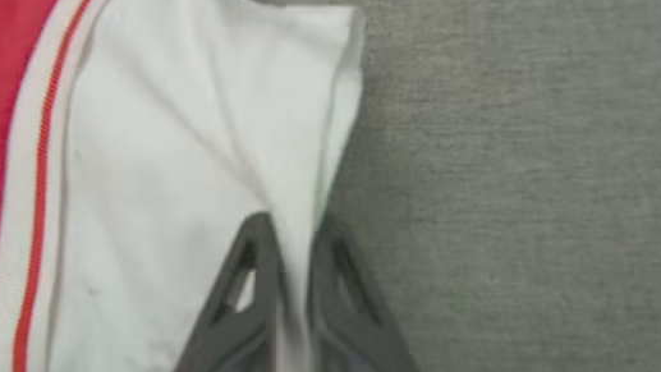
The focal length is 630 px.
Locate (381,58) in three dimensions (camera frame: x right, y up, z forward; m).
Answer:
(0.014, 0.035, 0.174)

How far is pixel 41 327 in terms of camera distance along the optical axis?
146mm

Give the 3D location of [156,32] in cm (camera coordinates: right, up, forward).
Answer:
(-4.0, 3.5, 14.1)

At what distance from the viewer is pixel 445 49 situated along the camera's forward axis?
0.173 metres

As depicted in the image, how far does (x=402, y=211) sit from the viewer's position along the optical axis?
0.162 m

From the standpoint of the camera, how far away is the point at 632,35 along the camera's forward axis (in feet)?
0.559

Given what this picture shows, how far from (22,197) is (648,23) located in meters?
0.169

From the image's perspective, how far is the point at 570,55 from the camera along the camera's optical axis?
170mm

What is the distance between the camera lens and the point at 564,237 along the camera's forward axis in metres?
0.157

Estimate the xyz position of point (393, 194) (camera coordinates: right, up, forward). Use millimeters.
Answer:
(16, -2, 163)

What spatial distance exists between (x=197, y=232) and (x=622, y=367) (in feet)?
0.335

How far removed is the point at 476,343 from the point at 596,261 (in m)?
0.035

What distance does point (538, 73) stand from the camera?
169 millimetres

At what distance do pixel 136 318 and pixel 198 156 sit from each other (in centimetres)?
4.1

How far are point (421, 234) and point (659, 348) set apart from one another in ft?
0.196

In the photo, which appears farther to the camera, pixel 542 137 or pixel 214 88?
pixel 542 137

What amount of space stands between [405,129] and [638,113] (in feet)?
0.191

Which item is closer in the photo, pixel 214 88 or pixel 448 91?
pixel 214 88

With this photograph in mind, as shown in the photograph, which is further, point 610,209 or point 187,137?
point 610,209

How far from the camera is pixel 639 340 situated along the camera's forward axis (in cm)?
14.9

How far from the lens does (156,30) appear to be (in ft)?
0.464
